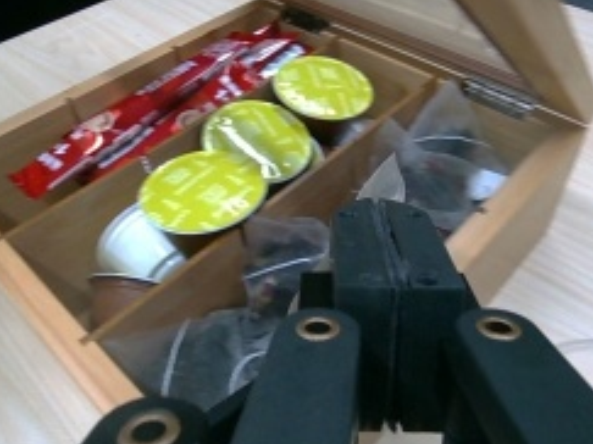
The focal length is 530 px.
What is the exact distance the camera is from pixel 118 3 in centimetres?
53.1

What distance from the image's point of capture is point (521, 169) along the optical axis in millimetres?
224

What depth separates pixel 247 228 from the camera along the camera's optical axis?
0.711ft

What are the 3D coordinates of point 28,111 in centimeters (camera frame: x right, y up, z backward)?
(-13.9, 5.8, -28.2)

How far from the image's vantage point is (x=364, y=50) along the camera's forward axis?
30.3cm

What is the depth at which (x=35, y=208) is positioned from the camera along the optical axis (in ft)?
0.99

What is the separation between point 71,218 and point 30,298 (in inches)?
1.94

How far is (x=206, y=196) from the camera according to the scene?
8.61 inches

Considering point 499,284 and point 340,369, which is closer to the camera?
point 340,369

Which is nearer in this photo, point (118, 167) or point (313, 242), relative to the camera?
point (313, 242)

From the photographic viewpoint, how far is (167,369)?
0.20 metres

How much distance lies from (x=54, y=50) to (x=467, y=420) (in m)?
0.50

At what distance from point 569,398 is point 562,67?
14.8cm

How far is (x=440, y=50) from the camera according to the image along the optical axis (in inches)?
10.53

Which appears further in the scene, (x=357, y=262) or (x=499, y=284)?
(x=499, y=284)

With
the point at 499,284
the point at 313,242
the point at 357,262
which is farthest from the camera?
the point at 499,284

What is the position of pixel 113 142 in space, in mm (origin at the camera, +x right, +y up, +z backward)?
(-89, 39, -264)

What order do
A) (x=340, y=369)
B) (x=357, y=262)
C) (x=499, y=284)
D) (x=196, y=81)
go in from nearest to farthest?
1. (x=340, y=369)
2. (x=357, y=262)
3. (x=499, y=284)
4. (x=196, y=81)

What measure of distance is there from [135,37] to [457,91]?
337 millimetres

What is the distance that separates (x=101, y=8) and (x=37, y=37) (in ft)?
0.23

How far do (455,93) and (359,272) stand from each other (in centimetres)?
19.4

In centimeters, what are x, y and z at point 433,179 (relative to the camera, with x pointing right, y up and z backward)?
(6.0, 1.9, -22.9)

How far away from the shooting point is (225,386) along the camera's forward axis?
20.6cm
